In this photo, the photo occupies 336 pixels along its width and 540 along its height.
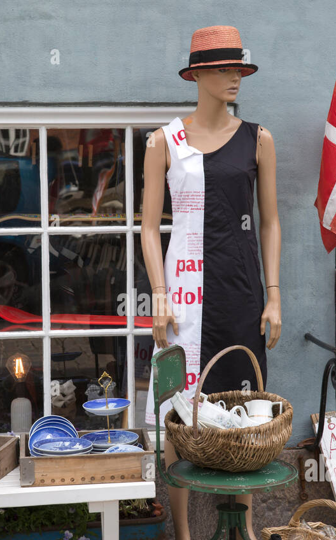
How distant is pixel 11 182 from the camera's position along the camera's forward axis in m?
4.64

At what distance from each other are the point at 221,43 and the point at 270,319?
1.37m

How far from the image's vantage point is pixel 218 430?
3.37 meters

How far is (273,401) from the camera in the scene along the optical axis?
3.81 metres

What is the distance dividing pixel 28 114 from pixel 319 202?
166cm

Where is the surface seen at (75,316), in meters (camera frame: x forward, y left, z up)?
(4.70, 0.53, -0.27)

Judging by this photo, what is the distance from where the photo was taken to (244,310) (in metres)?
4.18

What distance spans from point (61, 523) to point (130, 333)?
123 cm

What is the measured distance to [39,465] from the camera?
3524mm

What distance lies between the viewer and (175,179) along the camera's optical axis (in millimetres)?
4214

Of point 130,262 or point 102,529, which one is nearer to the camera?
point 102,529

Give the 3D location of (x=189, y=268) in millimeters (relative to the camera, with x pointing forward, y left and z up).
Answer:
(4196, -107, 7)

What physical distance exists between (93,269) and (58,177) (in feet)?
1.80

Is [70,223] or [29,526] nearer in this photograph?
[29,526]

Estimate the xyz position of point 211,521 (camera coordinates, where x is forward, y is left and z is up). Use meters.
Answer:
(4.62, -0.25, -1.43)

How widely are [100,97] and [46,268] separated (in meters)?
0.98

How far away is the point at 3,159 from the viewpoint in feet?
15.2

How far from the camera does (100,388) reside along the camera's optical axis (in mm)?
4739

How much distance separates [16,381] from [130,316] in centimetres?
75

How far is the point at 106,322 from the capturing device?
15.5 ft

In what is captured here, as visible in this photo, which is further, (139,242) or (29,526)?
(139,242)
